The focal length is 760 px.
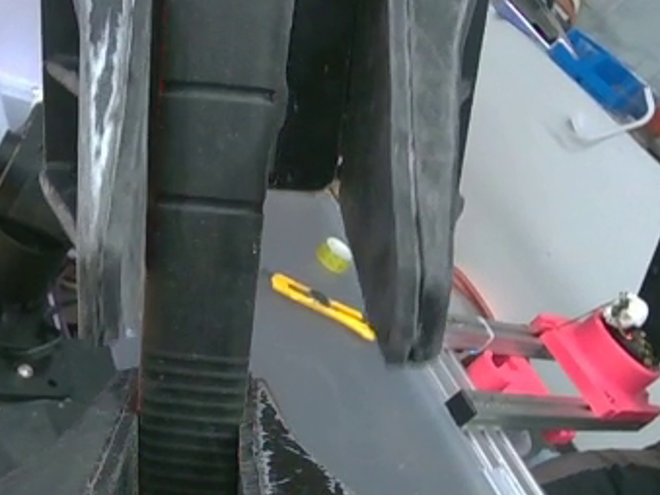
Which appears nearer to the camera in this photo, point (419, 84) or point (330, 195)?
point (419, 84)

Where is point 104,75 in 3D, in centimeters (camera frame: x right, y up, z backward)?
(-2.9, 2.2, -9.6)

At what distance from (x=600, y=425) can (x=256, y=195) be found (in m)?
0.982

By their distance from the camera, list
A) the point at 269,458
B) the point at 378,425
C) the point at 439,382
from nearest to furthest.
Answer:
the point at 269,458 < the point at 378,425 < the point at 439,382

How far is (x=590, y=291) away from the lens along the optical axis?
2528 millimetres

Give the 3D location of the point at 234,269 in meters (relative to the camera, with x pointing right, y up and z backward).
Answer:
(-0.014, -0.003, -0.109)

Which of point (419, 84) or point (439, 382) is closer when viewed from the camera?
point (419, 84)

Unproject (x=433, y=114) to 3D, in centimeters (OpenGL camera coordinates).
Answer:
(1.2, 1.6, -9.7)

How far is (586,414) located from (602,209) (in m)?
1.705

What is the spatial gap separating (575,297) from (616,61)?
0.788m

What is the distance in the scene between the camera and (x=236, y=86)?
0.105m

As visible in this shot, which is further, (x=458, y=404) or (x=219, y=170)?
(x=458, y=404)

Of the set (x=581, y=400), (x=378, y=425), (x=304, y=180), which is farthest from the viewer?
(x=581, y=400)

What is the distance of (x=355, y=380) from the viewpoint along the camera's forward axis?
72.5cm

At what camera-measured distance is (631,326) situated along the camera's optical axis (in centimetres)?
100.2

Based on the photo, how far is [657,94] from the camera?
8.580ft

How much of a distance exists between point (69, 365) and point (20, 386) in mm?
47

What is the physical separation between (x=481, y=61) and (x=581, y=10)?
38.3cm

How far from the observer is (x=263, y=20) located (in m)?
0.105

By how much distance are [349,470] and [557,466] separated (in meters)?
0.342

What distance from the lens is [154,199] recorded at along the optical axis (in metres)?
0.106

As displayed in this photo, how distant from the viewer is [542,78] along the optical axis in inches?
109.37

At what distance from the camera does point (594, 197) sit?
2577 mm
